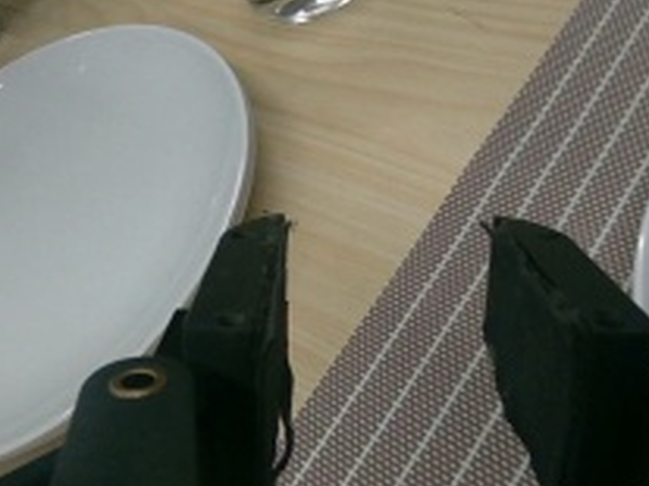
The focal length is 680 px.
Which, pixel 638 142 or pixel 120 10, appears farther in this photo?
pixel 120 10

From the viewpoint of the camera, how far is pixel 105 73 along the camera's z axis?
1.023 feet

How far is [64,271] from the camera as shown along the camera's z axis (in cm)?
26.8

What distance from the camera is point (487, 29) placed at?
0.857ft

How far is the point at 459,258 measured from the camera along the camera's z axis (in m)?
0.215

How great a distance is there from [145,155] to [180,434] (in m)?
0.236

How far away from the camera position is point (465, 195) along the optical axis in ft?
0.740

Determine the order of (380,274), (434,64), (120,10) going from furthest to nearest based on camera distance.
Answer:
(120,10), (434,64), (380,274)

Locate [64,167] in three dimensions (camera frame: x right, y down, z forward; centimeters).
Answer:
(-11.5, -3.3, 30.0)

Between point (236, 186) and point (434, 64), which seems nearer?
point (236, 186)

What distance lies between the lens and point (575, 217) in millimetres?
207

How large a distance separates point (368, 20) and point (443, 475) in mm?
190

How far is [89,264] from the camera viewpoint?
26.5cm

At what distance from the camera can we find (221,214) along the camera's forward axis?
0.235 meters

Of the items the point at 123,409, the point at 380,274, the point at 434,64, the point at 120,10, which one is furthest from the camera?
the point at 120,10

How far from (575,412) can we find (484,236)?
14.7 cm

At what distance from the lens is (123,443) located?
0.203 feet

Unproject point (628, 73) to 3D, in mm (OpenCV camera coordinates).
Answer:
(103, -57, 228)

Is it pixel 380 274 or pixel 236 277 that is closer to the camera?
pixel 236 277

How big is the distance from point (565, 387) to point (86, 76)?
0.295 meters

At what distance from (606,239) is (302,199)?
4.14 inches

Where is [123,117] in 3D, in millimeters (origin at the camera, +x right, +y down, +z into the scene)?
(-89, -56, 300)

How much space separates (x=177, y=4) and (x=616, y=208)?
9.66 inches
